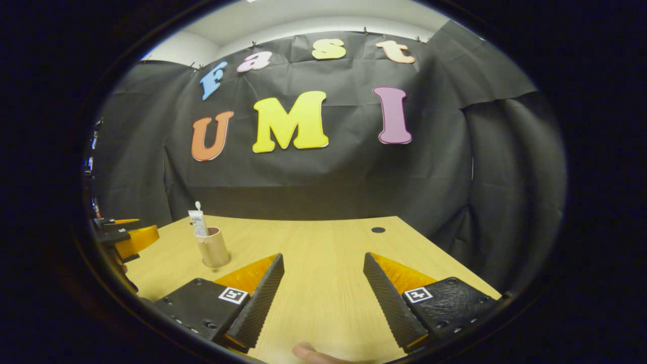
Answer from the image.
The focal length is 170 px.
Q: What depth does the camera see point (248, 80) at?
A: 0.62 meters
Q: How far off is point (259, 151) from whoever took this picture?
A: 0.67 meters
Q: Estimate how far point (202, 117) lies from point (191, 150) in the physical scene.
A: 0.24 meters
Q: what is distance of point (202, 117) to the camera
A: 0.65 meters
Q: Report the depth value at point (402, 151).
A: 0.62 meters
